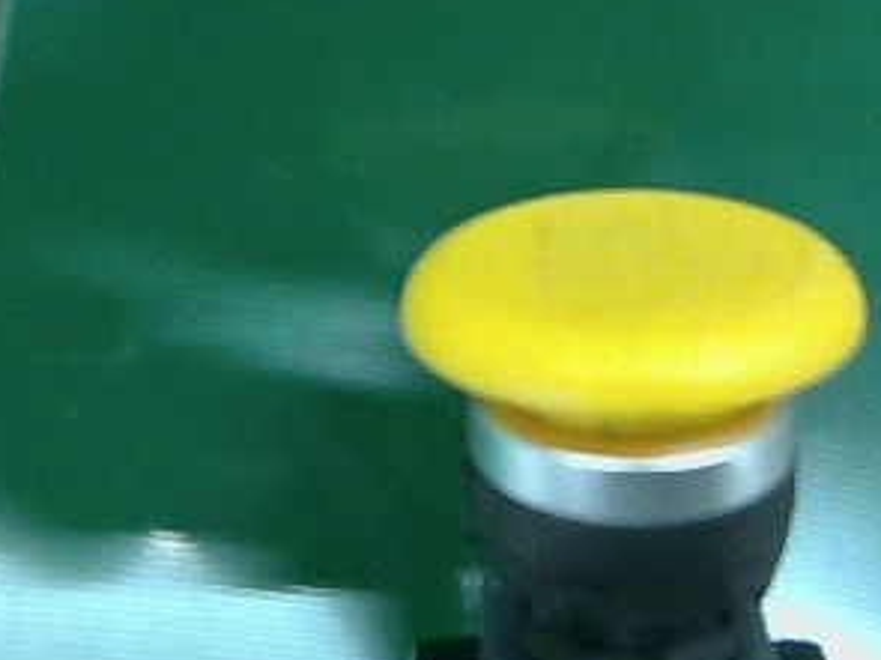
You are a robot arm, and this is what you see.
**Depth to the yellow button at (616, 318), please.**
Roughly 0.118 m.

**How long is the yellow button at (616, 318) please?**
Roughly 0.041 m.

